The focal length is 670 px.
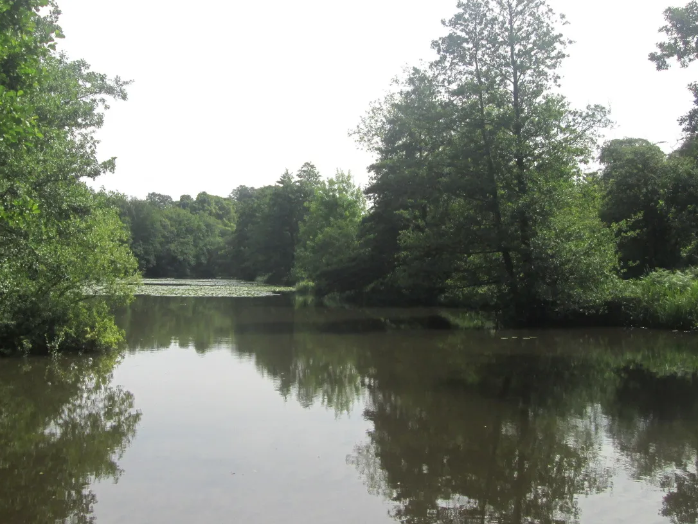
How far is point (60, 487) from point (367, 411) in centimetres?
541

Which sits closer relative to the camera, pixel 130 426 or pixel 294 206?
pixel 130 426

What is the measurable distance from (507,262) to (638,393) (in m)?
12.7

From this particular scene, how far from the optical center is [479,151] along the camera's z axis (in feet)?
82.3

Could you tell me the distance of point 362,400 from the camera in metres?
12.2

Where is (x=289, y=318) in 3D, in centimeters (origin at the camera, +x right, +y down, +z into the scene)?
(-264, 248, 2954)

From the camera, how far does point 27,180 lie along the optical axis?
1375cm

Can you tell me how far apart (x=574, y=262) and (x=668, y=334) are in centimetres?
368

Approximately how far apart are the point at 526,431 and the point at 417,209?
944 inches

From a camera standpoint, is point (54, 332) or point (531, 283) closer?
point (54, 332)

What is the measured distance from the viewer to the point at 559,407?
1163 cm

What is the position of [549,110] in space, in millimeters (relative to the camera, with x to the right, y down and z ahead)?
(7008, -5362, 24245)

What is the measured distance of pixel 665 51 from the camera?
16.6m

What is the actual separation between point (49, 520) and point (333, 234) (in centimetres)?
3864

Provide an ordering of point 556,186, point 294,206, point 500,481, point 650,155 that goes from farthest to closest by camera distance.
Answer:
point 294,206 > point 650,155 > point 556,186 > point 500,481

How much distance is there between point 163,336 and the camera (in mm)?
22158

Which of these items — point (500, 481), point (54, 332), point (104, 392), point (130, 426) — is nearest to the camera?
point (500, 481)

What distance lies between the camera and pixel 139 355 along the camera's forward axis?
57.4 feet

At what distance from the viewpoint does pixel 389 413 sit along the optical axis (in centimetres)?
1116

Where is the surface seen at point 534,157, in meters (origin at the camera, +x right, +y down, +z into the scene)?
(6.73, -3.85, 25.18)

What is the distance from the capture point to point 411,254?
27236 millimetres

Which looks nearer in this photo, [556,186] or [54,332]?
[54,332]

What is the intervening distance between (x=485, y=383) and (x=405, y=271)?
14749mm
